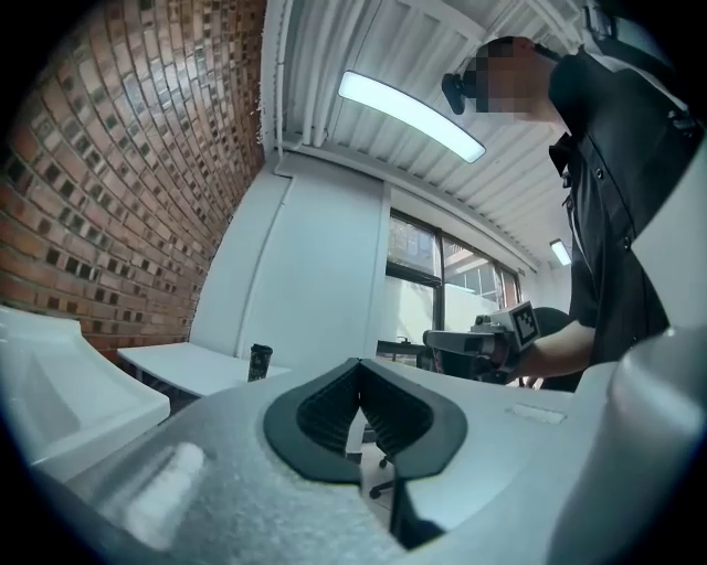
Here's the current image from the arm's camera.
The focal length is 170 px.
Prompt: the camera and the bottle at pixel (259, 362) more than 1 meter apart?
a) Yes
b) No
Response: b) No

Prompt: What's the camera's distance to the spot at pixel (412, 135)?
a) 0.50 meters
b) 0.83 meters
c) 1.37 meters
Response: c) 1.37 meters

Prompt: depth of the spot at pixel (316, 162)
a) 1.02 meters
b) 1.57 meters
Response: b) 1.57 meters

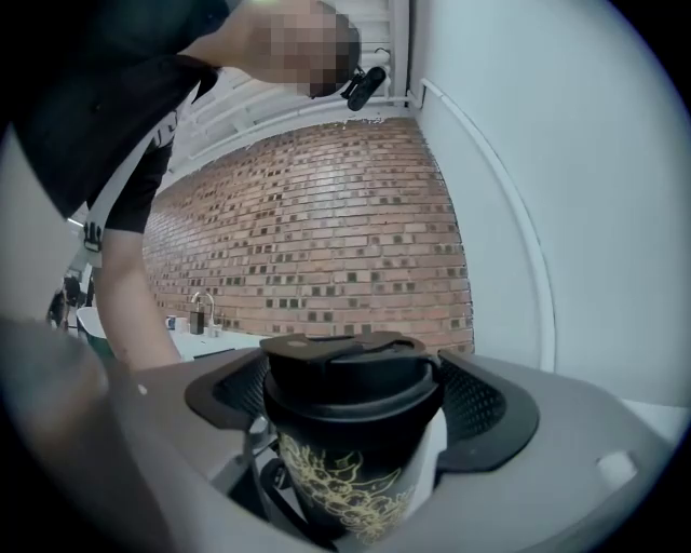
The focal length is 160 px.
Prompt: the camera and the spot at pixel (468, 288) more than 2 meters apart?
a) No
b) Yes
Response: a) No

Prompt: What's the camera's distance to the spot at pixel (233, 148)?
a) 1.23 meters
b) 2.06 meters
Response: a) 1.23 meters

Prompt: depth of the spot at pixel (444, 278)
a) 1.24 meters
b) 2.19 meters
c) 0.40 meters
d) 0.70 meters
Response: d) 0.70 meters

